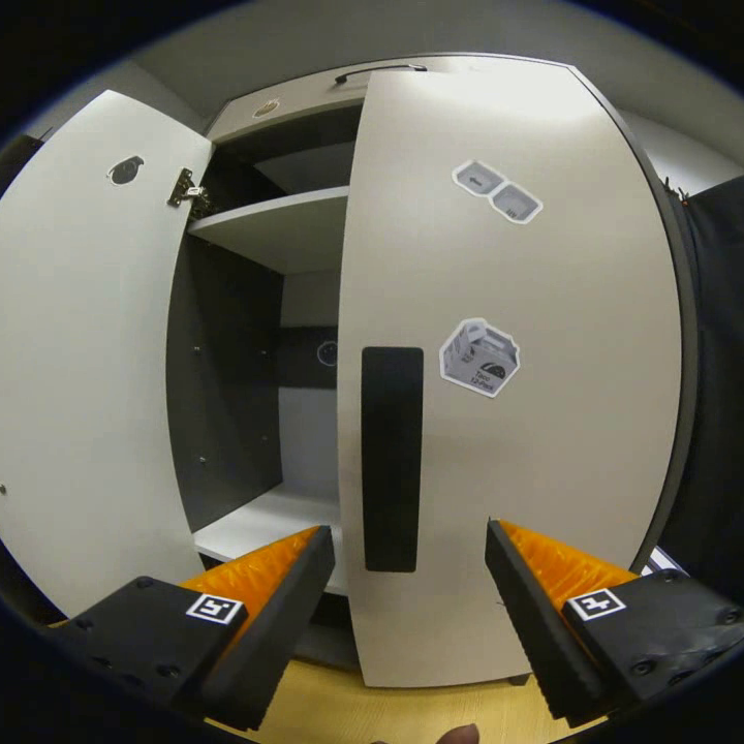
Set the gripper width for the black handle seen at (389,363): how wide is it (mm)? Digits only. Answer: 30
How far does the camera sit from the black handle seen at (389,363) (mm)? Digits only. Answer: 159
